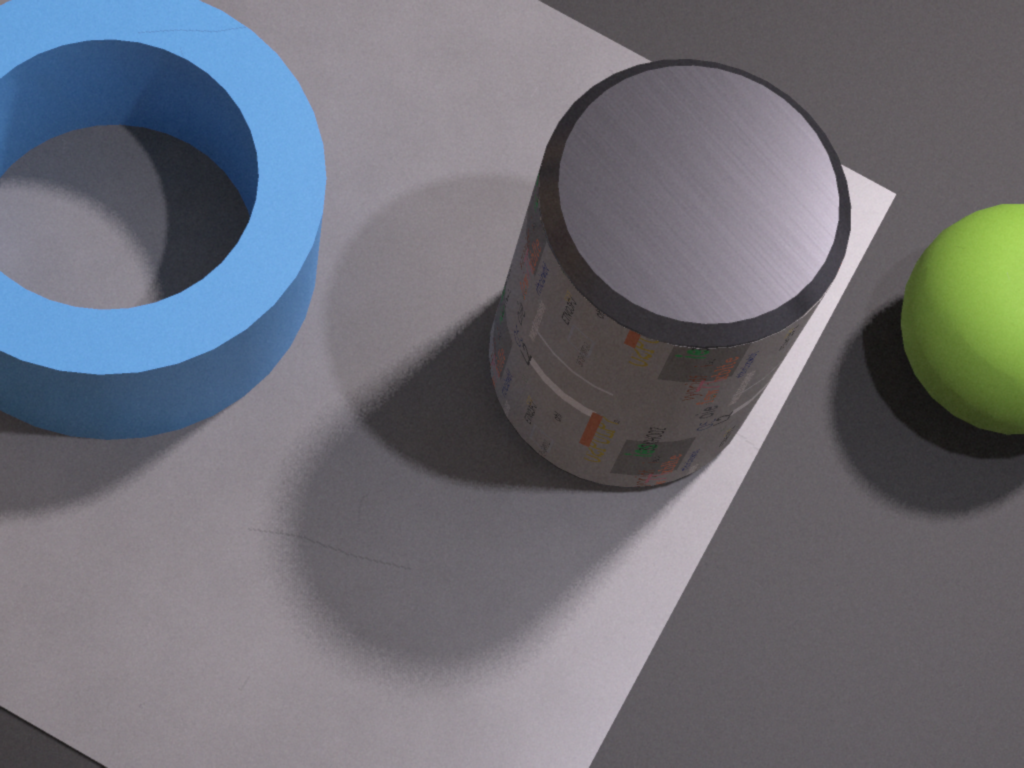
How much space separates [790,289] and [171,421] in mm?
175

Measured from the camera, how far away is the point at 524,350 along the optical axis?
1.893 feet

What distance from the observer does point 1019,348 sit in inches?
23.31

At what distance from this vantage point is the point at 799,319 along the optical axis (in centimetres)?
52.7

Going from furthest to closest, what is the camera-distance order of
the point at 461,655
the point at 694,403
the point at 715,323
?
the point at 461,655 > the point at 694,403 > the point at 715,323

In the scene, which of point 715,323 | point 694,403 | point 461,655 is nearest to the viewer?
point 715,323

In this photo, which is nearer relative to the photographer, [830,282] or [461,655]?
[830,282]

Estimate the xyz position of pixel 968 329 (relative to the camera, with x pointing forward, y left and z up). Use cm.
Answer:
(59.6, -11.9, 1.4)

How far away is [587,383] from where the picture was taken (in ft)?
1.83

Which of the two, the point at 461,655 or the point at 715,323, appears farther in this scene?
the point at 461,655

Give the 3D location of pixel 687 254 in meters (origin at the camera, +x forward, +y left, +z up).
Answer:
(0.524, -0.040, 0.030)

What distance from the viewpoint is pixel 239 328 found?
0.57 metres

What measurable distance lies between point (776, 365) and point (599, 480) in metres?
0.07

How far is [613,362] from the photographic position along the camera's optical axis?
54.0 cm

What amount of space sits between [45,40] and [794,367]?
221mm

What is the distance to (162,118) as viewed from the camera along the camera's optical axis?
632mm

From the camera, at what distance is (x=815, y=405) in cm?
63.6

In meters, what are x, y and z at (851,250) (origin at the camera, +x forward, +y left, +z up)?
(0.653, -0.097, 0.038)

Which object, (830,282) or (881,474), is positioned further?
(881,474)

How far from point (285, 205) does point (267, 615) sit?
106 mm

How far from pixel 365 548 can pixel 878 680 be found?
5.54 inches

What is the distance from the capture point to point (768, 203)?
0.53 m

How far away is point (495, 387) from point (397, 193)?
0.215 ft
